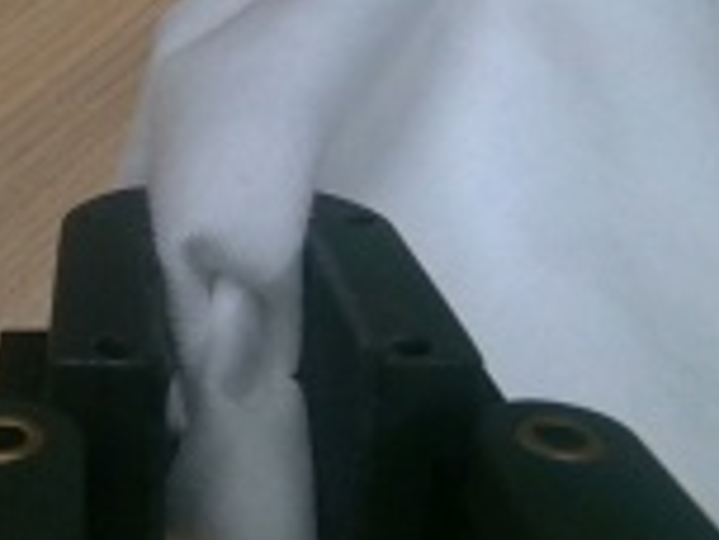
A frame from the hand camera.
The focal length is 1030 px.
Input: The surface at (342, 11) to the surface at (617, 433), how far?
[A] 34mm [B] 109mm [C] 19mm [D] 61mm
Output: [D] 61mm
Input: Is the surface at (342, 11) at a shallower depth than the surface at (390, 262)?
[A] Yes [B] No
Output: [B] No
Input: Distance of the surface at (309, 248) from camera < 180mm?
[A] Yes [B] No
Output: [A] Yes
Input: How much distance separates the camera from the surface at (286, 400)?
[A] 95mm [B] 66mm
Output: [A] 95mm
